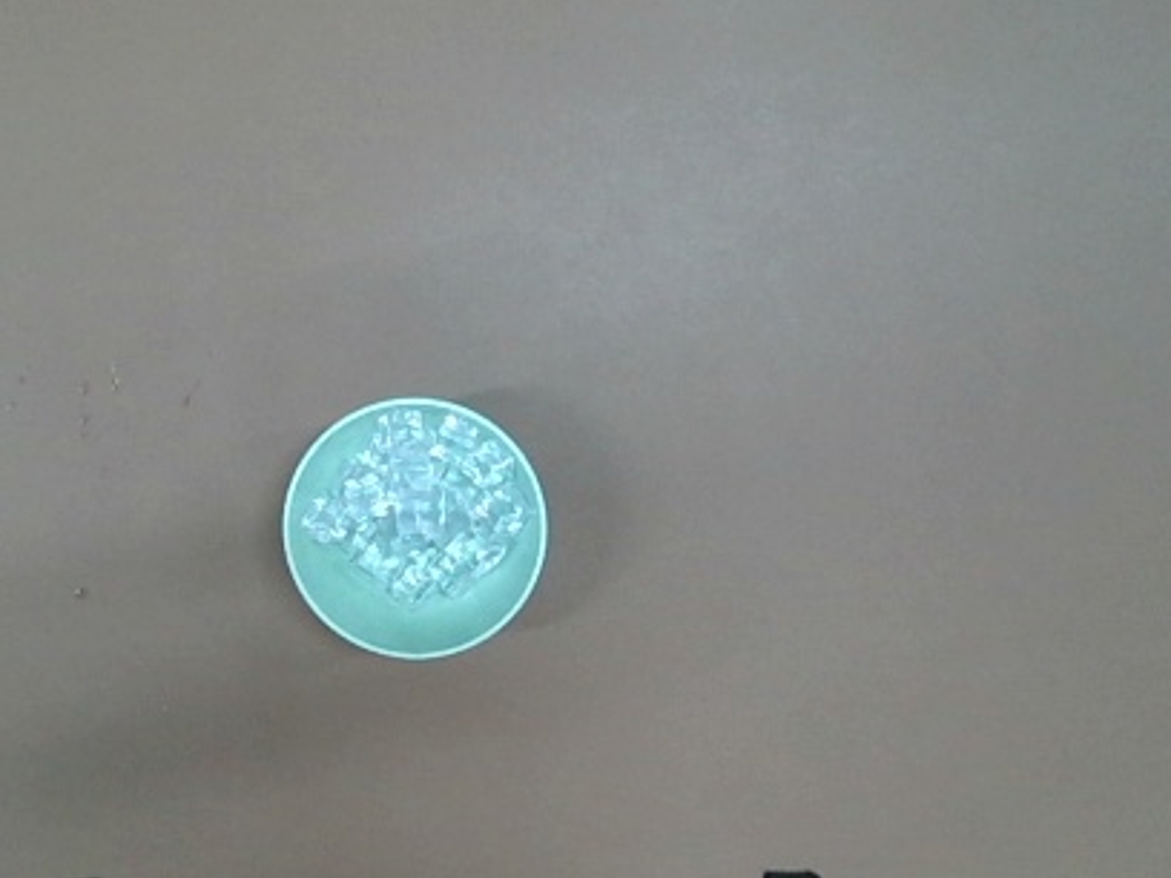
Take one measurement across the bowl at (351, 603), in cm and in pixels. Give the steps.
Actual size: about 13.7 cm
Edges: (282, 527), (546, 527)
Size in the image = 546 - 282 = 264 px
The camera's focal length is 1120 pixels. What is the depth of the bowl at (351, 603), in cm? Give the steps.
Depth = focal length * actual size / size in the image = 1120 * 13.7 / 264 = 58.1 cm
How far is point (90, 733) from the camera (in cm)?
63.3
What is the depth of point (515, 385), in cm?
60.8
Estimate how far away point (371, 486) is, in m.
0.588
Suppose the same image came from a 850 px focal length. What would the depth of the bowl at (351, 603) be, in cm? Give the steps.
Depth = focal length * actual size / size in the image = 850 * 13.7 / 264 = 44.1 cm
